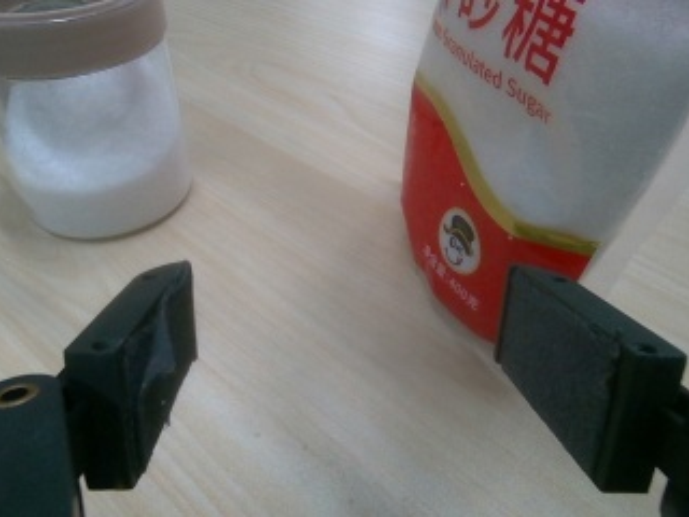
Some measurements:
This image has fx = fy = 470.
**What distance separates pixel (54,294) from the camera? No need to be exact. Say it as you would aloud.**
One hundred eighty millimetres

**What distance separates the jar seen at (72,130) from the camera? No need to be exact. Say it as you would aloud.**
One hundred sixty-five millimetres

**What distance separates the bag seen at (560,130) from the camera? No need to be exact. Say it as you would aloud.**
One hundred nineteen millimetres

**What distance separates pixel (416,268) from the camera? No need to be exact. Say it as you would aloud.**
Two hundred six millimetres

